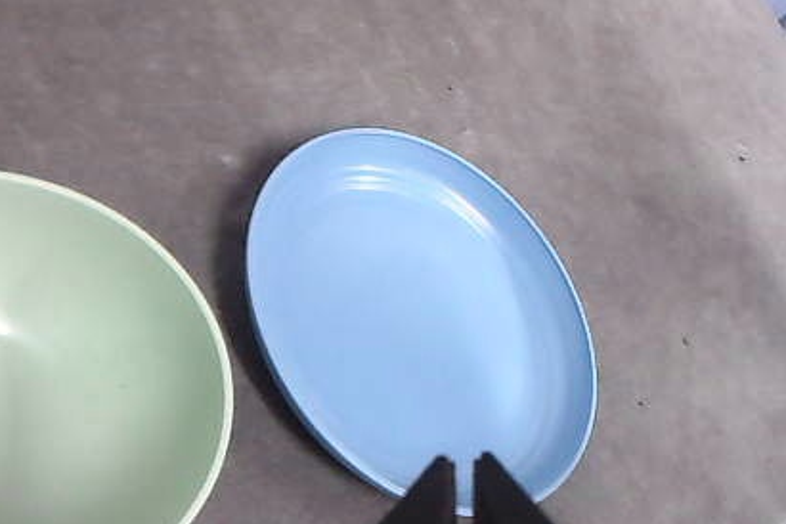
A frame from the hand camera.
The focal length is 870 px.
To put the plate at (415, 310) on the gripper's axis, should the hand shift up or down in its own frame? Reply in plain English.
The gripper should go down.

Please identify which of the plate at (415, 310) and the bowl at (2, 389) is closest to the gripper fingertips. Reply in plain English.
The bowl.

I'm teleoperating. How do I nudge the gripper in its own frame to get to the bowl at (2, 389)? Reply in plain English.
Move 15.8 cm to the left, 7.0 cm down and 15.8 cm forward.

